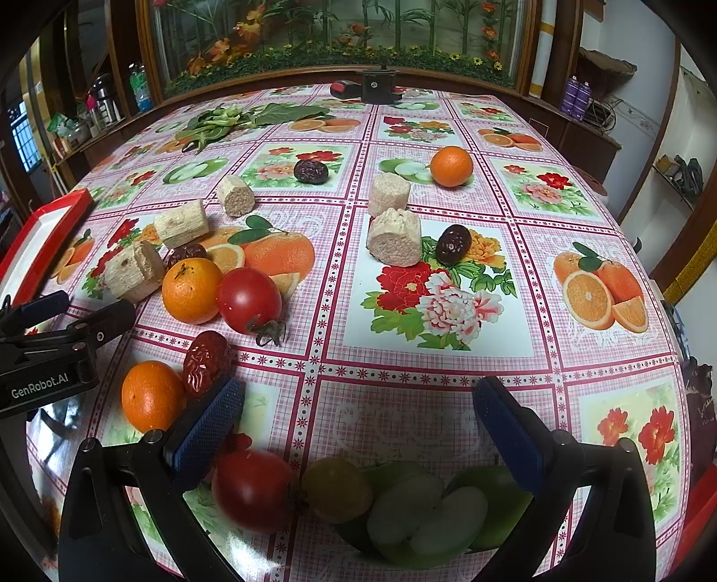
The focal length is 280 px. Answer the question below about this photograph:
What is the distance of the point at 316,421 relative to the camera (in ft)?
0.345

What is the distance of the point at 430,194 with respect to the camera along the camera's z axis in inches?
7.80

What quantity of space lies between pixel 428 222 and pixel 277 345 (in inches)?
4.91

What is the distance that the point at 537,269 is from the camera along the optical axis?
5.81 inches

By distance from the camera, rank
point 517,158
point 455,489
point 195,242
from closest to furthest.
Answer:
1. point 455,489
2. point 195,242
3. point 517,158

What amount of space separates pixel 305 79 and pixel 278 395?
1.258m

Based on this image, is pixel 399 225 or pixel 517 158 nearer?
pixel 399 225

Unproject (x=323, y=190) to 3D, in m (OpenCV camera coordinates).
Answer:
(-0.025, -0.083, 0.200)

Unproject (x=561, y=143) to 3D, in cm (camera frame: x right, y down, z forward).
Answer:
(93.7, -71.3, 84.3)

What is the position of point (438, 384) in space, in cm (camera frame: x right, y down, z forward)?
(3.6, 3.8, 11.3)

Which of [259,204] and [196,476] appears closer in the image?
[196,476]

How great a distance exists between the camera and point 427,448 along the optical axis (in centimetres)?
9.7

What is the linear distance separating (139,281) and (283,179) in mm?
142

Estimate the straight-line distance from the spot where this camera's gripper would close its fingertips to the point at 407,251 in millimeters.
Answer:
67

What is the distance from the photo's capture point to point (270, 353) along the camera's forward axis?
12.3 cm

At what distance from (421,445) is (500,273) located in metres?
0.109

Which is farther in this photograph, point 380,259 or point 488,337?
point 380,259

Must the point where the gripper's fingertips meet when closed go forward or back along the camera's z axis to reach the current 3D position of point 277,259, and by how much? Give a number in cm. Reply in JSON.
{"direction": "forward", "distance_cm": 2.9}

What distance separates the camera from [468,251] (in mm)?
161

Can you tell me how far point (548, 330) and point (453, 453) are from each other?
3.31 inches

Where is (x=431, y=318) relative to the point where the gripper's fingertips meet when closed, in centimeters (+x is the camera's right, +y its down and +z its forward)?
(3.7, -2.7, 0.4)

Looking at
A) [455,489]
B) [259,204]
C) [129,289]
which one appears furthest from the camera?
[259,204]

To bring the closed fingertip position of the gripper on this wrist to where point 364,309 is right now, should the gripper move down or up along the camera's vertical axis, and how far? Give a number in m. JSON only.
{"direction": "up", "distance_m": 0.031}

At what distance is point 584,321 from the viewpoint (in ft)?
0.398

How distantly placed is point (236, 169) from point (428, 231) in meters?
0.191

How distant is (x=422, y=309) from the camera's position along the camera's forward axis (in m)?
0.137

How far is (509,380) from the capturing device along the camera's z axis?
11.1cm
